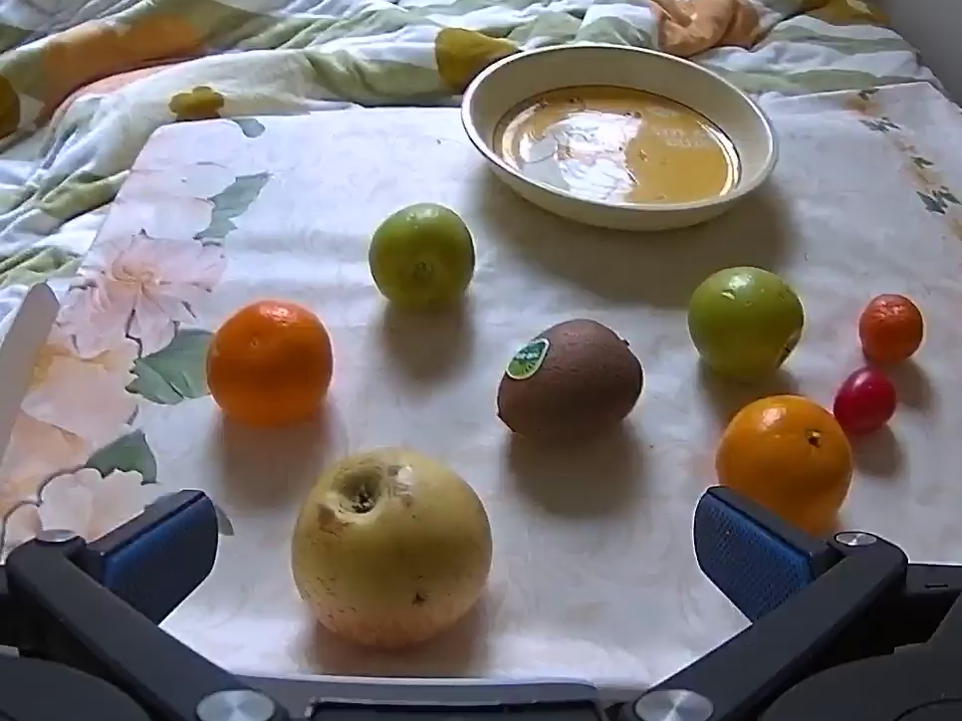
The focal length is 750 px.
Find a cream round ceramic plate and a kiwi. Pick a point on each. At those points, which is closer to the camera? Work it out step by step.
Cream round ceramic plate: pixel (512, 88), depth ≈ 48.3 cm
Kiwi: pixel (573, 379), depth ≈ 29.3 cm
Depths: 29.3 < 48.3
Closer: kiwi
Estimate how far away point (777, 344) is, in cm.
30.8
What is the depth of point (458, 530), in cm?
23.4
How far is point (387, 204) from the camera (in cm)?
42.9
